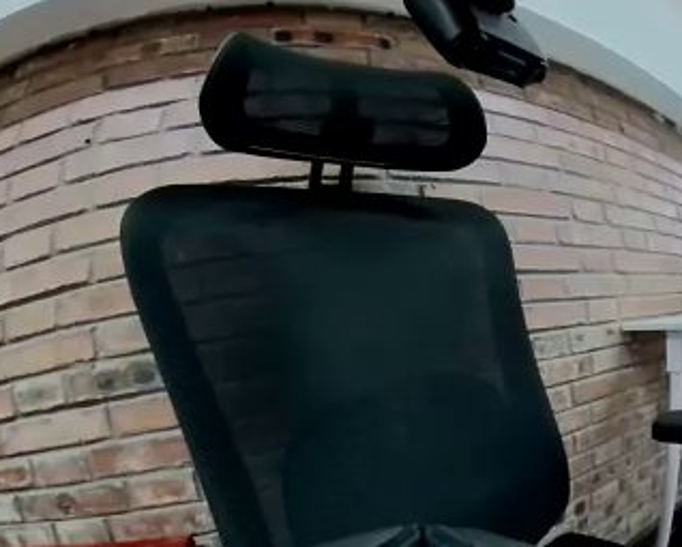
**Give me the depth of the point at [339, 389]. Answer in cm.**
33.0 centimeters.

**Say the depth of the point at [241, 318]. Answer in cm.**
34.4 centimeters.

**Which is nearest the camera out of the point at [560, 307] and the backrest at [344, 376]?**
The backrest at [344, 376].

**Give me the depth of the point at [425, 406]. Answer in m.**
0.339 meters.

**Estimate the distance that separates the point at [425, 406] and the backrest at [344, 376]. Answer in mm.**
102 millimeters.

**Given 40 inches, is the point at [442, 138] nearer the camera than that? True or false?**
True.

